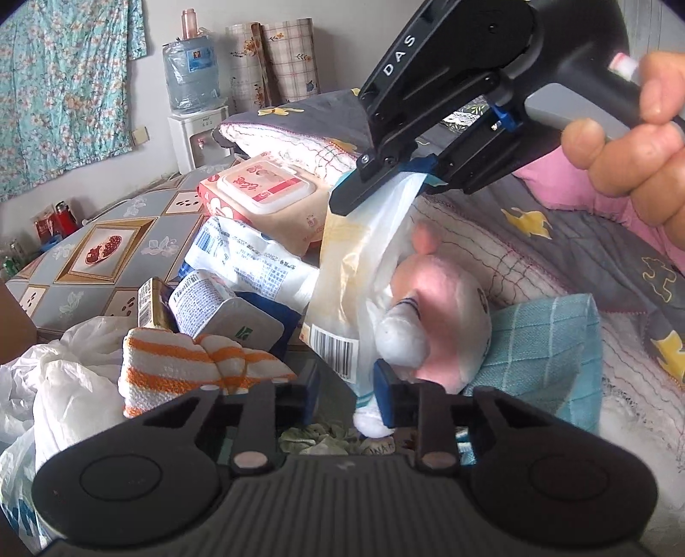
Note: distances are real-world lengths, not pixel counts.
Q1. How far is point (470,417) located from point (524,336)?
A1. Best guess: 5.6 inches.

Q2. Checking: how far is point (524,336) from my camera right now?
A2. The camera is 7.8 inches from point (524,336).

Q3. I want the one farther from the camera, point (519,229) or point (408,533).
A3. Point (519,229) is further.

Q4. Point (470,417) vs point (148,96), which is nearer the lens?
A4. That would be point (470,417).

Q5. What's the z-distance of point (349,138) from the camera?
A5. 16.5 inches from the camera.

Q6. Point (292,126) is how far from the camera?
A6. That's 16.3 inches.

